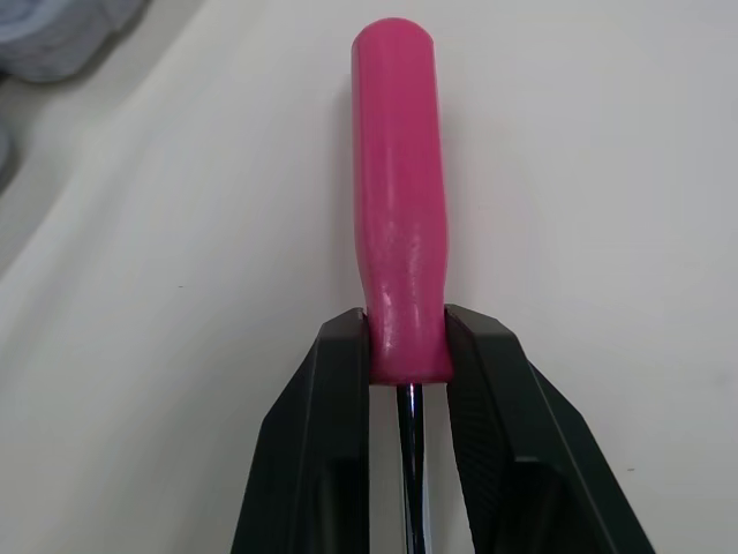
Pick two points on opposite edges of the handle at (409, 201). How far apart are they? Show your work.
Real size ≈ 2.0 cm
Edge pixels: (355, 203), (443, 200)
Size in pixels = √((443 - 355)² + (203 - 200)²) = 88 px
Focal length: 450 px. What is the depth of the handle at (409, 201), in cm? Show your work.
Depth = focal length · real size / size in pixels = 450 · 2.0 / 88 = 10.2 cm
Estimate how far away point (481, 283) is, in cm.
11.1
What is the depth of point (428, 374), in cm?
8.7
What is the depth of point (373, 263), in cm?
9.5
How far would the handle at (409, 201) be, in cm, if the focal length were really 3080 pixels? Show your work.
Depth = focal length · real size / size in pixels = 3080 · 2.0 / 88 = 70.0 cm
